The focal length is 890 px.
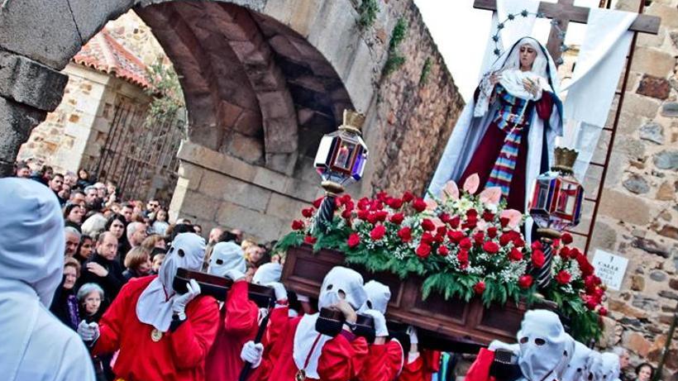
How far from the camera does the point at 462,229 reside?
471 cm

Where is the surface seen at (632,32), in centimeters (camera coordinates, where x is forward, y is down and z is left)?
(718, -128, -238)

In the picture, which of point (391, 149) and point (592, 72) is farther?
point (391, 149)

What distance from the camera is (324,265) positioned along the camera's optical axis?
4668 mm

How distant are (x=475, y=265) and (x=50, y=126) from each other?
38.6 ft

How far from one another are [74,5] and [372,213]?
2192mm

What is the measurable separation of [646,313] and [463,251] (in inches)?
229

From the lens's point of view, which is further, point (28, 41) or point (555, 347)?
point (28, 41)

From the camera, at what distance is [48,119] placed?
1490 cm

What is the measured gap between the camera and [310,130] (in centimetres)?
1071

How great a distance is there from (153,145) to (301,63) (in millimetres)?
5897

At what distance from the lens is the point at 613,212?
970cm

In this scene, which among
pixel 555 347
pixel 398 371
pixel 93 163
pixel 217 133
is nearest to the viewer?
pixel 555 347

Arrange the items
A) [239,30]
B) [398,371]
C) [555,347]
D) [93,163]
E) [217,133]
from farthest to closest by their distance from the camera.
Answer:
1. [93,163]
2. [217,133]
3. [239,30]
4. [398,371]
5. [555,347]

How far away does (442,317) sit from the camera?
4400 mm

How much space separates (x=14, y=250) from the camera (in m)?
1.72

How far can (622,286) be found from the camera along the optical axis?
9631mm

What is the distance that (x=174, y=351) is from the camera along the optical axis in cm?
420

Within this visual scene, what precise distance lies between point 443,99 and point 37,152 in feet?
22.4

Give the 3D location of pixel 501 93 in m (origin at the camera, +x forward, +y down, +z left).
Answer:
(6.09, -0.66, -1.12)

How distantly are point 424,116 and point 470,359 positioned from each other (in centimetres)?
675

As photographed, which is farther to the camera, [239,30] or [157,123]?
[157,123]

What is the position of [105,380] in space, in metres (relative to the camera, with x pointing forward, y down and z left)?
(5.28, 1.13, 1.39)
